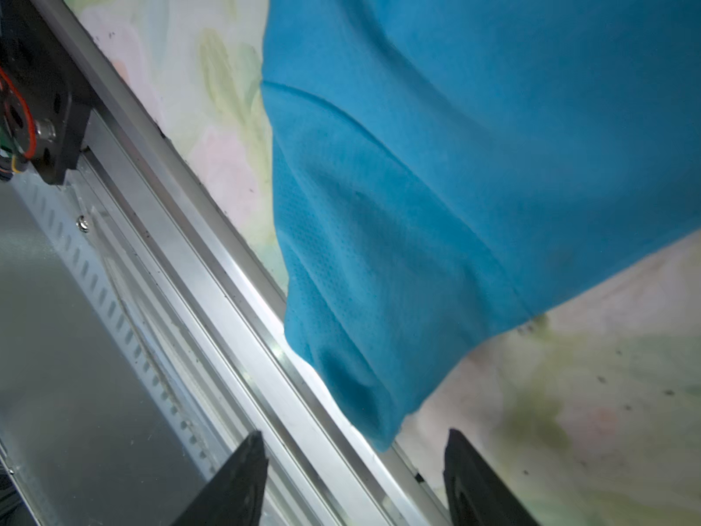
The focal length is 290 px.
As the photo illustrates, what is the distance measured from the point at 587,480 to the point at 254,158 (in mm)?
164

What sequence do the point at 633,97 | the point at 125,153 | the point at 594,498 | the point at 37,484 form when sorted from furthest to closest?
the point at 37,484
the point at 125,153
the point at 594,498
the point at 633,97

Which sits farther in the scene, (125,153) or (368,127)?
(125,153)

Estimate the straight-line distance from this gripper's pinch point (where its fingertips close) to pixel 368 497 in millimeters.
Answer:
65

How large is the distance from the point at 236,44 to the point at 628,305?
0.524 feet

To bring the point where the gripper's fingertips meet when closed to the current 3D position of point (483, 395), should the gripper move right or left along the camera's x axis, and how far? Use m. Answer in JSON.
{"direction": "right", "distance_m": 0.047}

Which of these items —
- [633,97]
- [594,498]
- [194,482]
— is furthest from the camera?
[194,482]

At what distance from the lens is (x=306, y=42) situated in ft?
0.298

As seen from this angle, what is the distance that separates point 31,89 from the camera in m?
0.173

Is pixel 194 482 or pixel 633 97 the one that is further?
pixel 194 482

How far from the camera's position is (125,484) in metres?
0.247

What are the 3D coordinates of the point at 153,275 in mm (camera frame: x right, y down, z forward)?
(-116, 7, 175)

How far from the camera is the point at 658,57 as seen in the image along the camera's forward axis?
0.228 ft

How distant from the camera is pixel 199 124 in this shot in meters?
0.139

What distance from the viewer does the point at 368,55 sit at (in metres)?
0.084

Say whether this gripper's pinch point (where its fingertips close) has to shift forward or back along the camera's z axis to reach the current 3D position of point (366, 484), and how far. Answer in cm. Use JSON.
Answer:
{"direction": "forward", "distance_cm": 4.2}

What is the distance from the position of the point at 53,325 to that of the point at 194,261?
0.635 ft

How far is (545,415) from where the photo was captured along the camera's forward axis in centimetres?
9.4

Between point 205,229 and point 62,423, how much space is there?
0.960 ft

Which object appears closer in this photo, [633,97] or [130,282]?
[633,97]

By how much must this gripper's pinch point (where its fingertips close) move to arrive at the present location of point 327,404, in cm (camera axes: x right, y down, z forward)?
(-1.1, 0.8, 4.5)

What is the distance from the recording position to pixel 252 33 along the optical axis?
0.389ft

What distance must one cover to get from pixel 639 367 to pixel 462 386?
0.165 feet

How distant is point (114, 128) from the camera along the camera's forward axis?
6.60 inches

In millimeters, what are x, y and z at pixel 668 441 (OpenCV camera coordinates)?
(92, 48, 81)

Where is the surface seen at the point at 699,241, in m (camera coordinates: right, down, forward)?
(0.087, -0.005, 0.072)

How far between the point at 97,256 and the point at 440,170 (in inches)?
8.82
